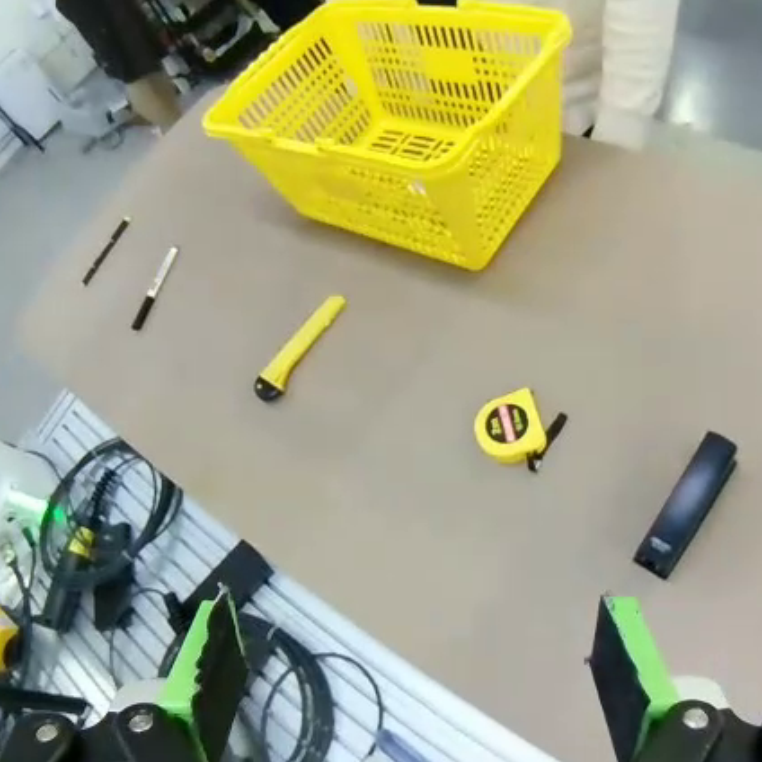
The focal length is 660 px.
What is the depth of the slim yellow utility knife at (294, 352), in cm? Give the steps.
Real size ≈ 14.6 cm
Endpoints: (261, 397), (336, 296)
Size in the image = √((336 - 261)² + (397 - 296)²) = 126 px
Distance from the camera = focal length × real size / size in the image = 660 × 14.6 / 126 = 76.5 cm
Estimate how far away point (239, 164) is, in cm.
99.6
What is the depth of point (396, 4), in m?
0.61
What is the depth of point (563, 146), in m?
0.72
